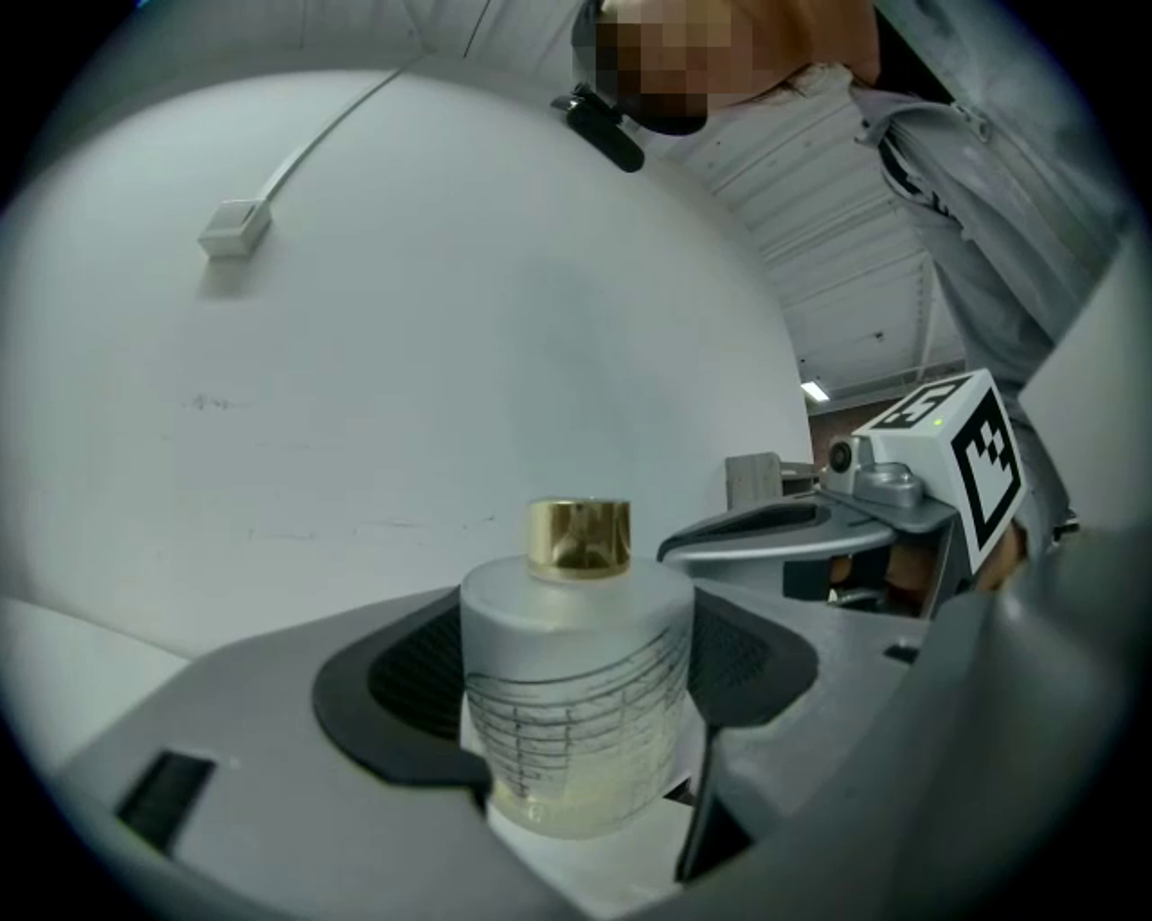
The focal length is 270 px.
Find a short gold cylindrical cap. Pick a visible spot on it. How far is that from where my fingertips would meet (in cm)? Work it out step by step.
Where the fingertips would meet: pixel (597, 583), depth ≈ 11.0 cm
Short gold cylindrical cap: pixel (580, 536), depth ≈ 7.0 cm
Forward = object depth - fingertip depth = 7.0 - 11.0 = -4.0 cm
Right of the fingertips ≈ -0.7 cm
Down from the fingertips ≈ -3.3 cm
Total distance = √(forward² + right² + down²) = √((-4.0)² + (-0.7)² + (-3.3)²) = 5.2 cm
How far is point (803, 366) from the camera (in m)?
2.82
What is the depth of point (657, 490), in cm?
48.6
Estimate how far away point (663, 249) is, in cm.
60.0
